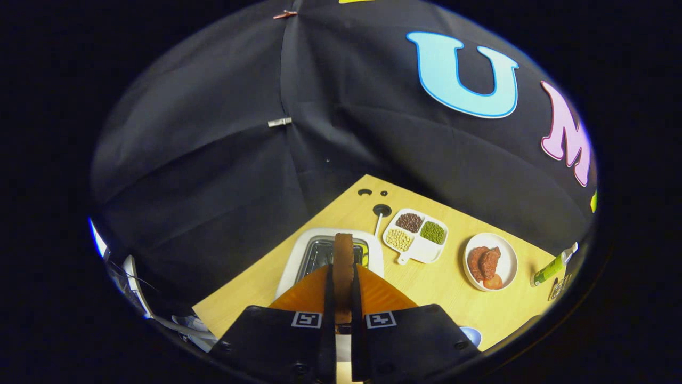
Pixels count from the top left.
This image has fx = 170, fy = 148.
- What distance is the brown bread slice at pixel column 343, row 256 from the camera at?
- 132 millimetres.
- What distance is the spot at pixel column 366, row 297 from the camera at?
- 93 millimetres.
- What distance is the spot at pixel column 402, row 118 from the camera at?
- 460 millimetres.
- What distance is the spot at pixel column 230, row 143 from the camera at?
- 501 millimetres.
